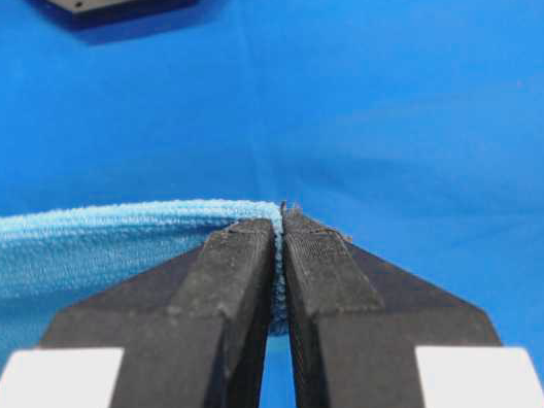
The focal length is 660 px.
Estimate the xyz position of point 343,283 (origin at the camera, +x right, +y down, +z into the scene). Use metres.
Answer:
(0.011, 0.012, 0.096)

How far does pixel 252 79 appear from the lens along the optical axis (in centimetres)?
36.3

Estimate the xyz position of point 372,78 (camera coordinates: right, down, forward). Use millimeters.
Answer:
(54, -68, 355)

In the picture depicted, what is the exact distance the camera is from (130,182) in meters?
0.342

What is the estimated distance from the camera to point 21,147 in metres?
0.359

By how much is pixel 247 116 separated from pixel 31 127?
0.122 meters

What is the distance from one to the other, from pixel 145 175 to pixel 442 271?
157mm

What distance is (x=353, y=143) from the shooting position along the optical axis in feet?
1.108

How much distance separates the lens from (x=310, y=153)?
337 mm

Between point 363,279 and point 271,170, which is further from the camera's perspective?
point 271,170

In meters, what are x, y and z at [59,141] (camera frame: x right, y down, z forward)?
(-0.116, -0.034, 0.358)

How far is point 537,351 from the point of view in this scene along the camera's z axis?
0.919 ft

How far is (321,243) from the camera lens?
0.124m

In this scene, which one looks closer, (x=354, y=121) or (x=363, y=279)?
(x=363, y=279)

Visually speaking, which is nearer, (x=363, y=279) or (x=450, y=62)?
(x=363, y=279)

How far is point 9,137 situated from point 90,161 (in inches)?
2.04

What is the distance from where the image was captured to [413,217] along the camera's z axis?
12.42 inches

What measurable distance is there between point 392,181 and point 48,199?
0.177 meters

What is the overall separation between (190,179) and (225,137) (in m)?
0.030

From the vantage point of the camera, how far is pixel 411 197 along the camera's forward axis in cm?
32.1

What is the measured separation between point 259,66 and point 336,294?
0.289m
